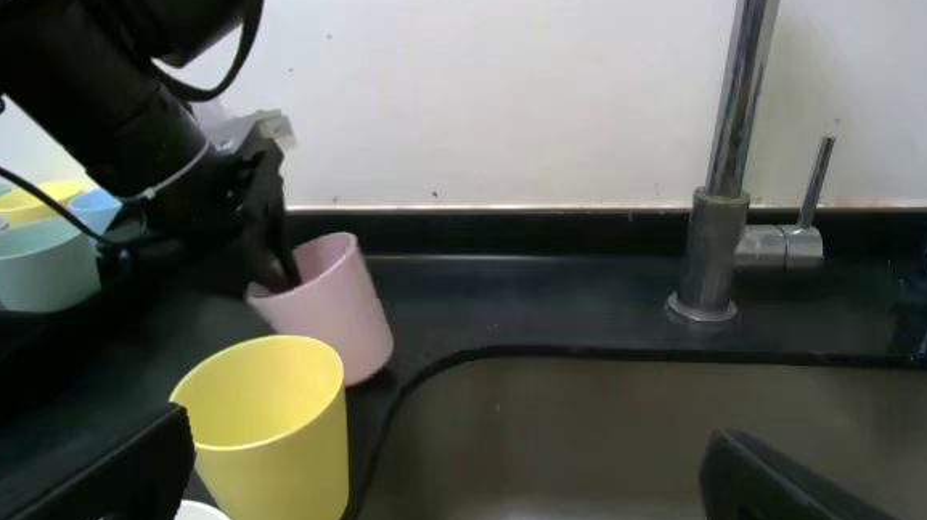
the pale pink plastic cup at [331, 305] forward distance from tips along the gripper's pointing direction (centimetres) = 19
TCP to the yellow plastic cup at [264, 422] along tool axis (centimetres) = 12
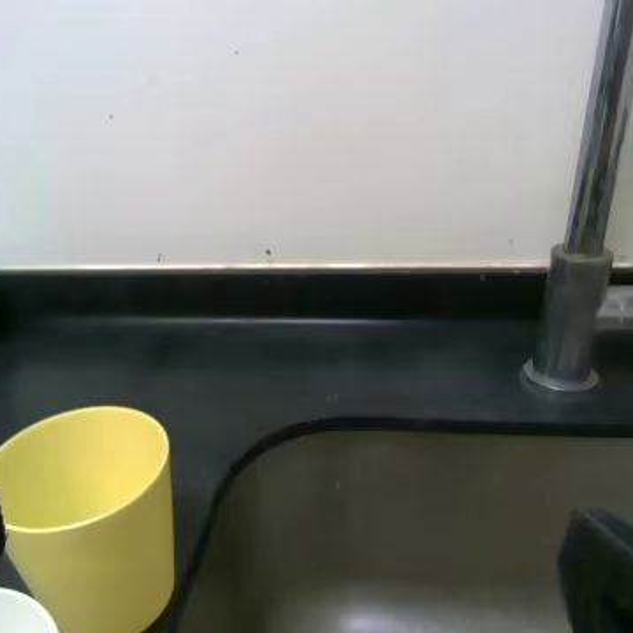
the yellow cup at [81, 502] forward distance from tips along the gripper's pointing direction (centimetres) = 12
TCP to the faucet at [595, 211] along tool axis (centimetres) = 26
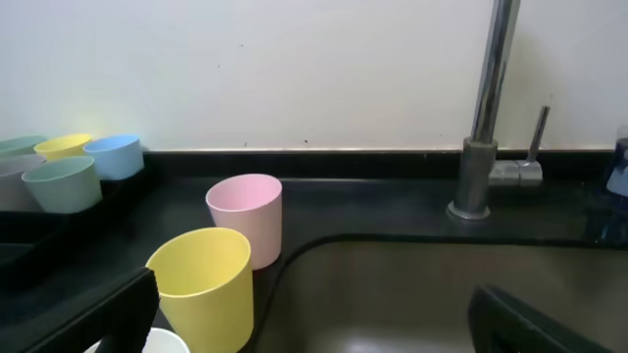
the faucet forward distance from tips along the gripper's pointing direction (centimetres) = 27
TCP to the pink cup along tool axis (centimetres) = 17
